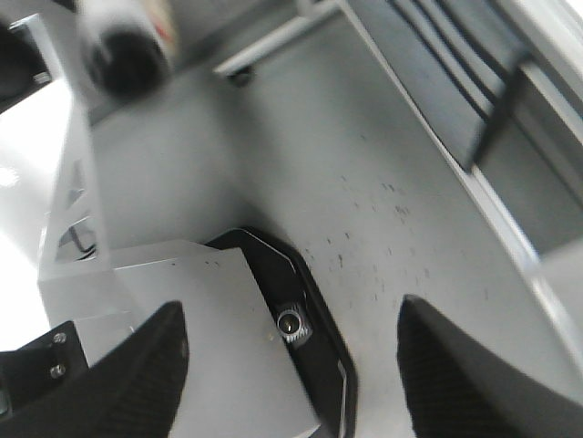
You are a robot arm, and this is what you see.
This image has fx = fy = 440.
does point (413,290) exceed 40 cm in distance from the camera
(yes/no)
yes
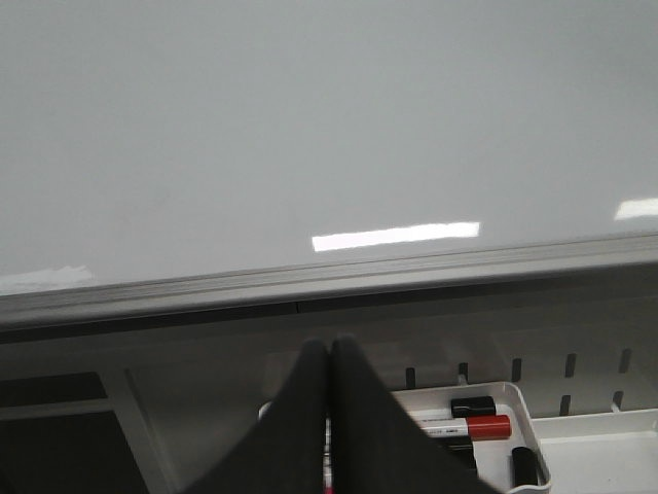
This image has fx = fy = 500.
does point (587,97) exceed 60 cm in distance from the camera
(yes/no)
no
